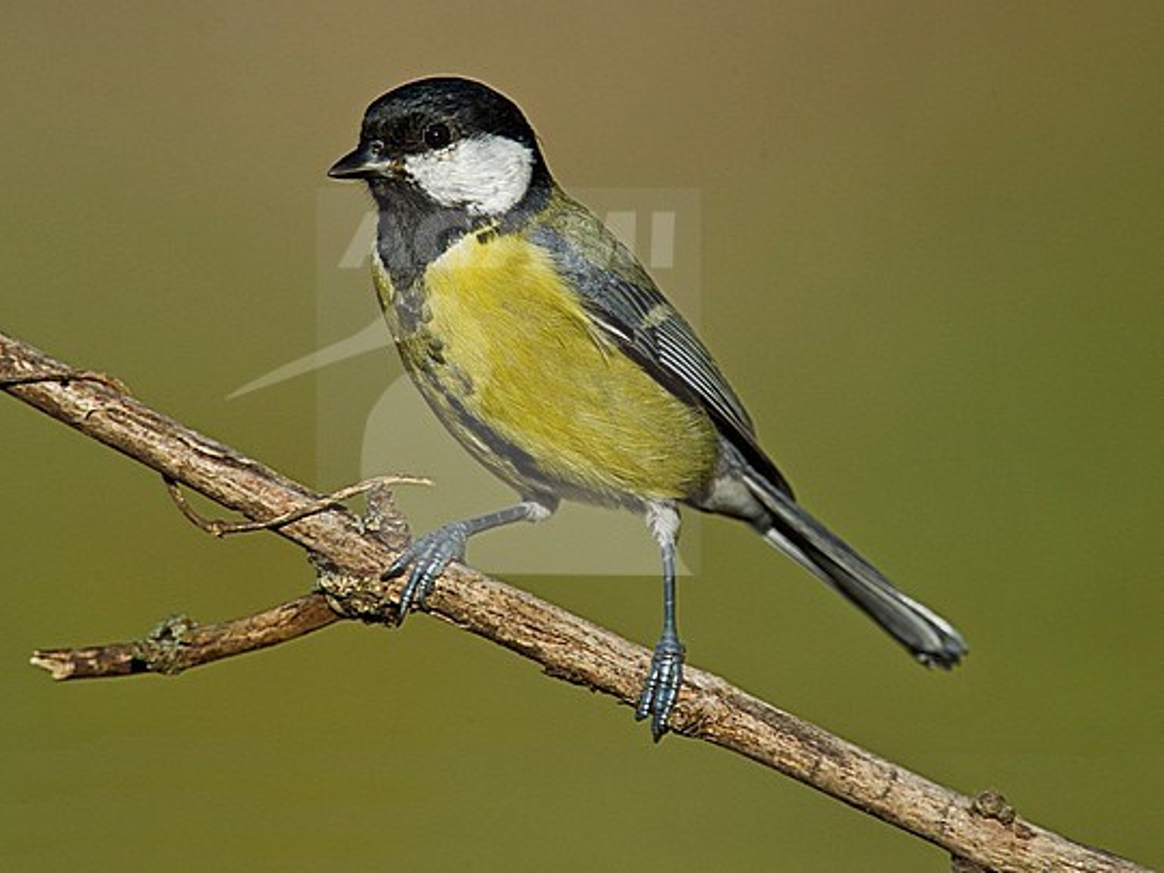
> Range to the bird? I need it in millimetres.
Around 363 mm
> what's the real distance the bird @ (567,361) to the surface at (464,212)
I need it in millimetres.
Around 31 mm
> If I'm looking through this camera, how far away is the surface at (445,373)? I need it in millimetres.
Around 358 mm
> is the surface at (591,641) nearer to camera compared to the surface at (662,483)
Yes
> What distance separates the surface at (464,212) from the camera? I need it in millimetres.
Around 356 mm
